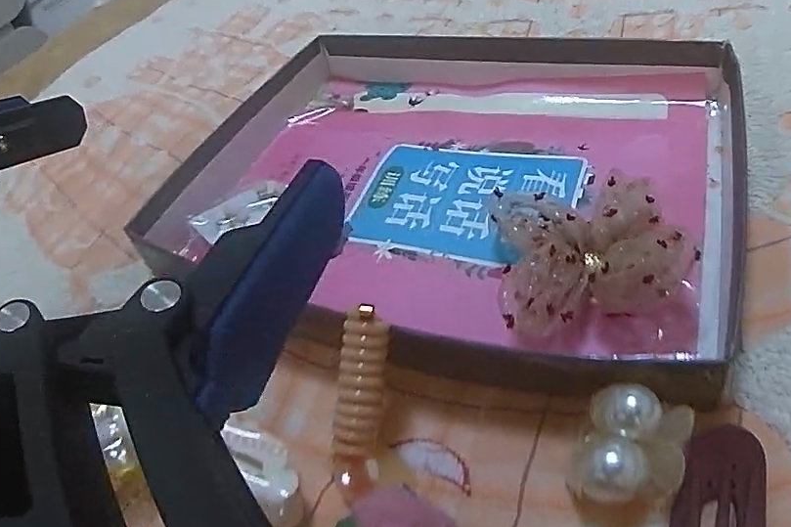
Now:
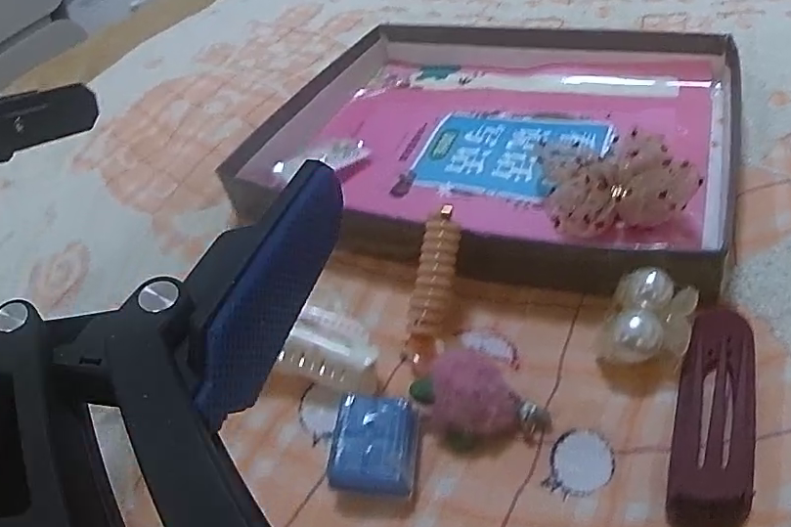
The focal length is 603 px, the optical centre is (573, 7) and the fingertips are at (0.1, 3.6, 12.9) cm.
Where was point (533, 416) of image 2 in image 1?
out of view
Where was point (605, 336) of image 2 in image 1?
[577, 464]
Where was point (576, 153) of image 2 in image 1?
[540, 207]
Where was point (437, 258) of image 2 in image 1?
[361, 369]
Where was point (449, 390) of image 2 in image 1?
out of view
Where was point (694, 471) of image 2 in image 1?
out of view
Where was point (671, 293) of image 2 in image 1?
[659, 417]
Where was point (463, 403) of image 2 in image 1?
out of view
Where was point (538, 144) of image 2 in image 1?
[495, 192]
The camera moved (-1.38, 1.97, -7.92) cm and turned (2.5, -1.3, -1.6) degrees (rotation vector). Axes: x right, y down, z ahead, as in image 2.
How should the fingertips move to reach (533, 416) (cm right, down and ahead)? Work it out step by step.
In image 1: out of view, so can't triangulate
Depth by eye ≈ 19.8 cm
Right of the camera ≈ -1.6 cm
Down from the camera ≈ 16.2 cm
Offset = (right, down, depth) - fingertips = (-1.6, 16.2, 19.8) - (0.1, 3.6, 12.9) = (-1.7, 12.6, 6.9) cm
Would the fingertips close on that exact spot? no
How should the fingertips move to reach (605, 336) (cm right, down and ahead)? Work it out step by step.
In image 1: (577, 464)
Lens distortion: too large to triangulate
Depth by eye ≈ 23.2 cm
Right of the camera ≈ 1.4 cm
Down from the camera ≈ 14.2 cm
Offset = (right, down, depth) - fingertips = (1.4, 14.2, 23.2) - (0.1, 3.6, 12.9) = (1.3, 10.6, 10.3) cm
Would the fingertips close on that exact spot? no
